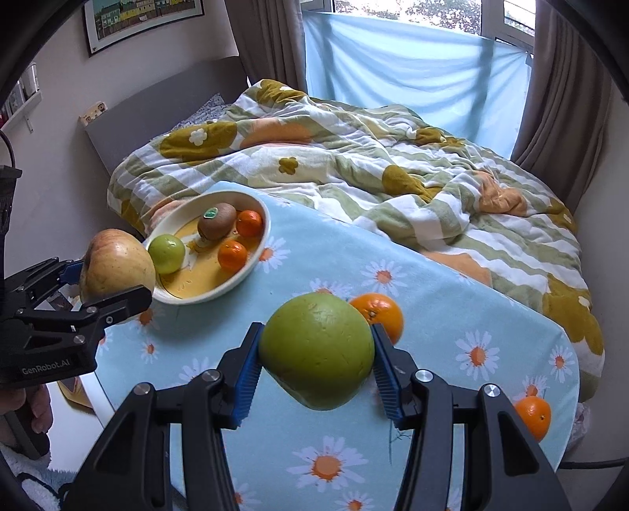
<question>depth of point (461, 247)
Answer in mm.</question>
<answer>About 515 mm.</answer>
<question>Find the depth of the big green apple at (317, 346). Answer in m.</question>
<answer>About 0.089 m.</answer>
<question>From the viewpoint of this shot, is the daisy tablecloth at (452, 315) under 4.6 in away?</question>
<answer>No.</answer>
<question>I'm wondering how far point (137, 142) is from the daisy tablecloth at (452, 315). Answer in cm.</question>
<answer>Roughly 140.1 cm in a straight line.</answer>
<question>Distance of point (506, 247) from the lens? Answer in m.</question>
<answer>0.503 m.</answer>
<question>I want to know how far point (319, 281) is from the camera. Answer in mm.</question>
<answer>It's 279 mm away.</answer>
